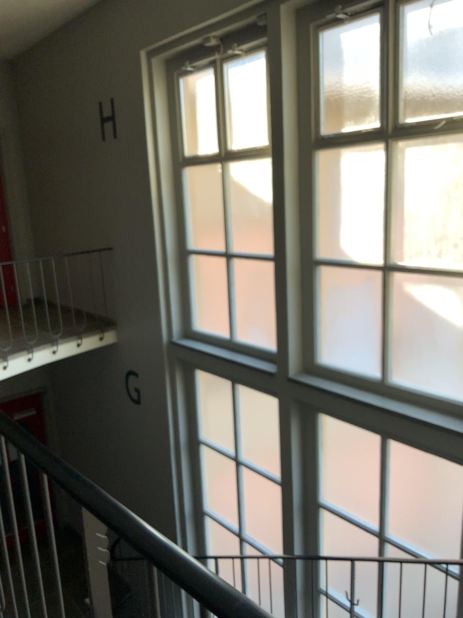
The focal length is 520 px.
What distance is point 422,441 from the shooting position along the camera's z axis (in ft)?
11.0

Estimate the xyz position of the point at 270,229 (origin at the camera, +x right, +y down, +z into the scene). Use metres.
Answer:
(0.30, -0.63, 4.20)

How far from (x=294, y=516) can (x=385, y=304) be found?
2.08 metres

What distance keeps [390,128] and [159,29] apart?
240 cm

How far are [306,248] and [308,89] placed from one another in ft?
3.73

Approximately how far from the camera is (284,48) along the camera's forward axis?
3.65 m

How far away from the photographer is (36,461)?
1.23 m

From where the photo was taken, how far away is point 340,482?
4.41 m

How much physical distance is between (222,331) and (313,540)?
1.98 m

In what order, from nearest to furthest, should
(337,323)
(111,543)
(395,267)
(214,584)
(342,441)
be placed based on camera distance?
(214,584)
(111,543)
(395,267)
(337,323)
(342,441)

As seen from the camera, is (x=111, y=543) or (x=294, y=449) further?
(x=294, y=449)

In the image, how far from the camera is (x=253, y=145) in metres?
4.35

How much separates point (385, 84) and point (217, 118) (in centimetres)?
169

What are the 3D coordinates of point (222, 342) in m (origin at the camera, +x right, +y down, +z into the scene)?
(-0.10, 0.33, 4.86)

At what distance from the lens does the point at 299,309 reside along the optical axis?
4.07 meters

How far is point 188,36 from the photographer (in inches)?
170

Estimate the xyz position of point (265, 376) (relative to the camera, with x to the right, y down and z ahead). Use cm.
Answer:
(28, 59, 444)

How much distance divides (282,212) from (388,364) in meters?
1.36

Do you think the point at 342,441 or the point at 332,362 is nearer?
the point at 332,362

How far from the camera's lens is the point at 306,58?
12.0ft

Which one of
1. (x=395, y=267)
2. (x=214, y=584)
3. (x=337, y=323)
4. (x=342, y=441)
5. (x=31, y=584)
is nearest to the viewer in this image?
(x=214, y=584)

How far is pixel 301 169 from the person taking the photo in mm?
3824
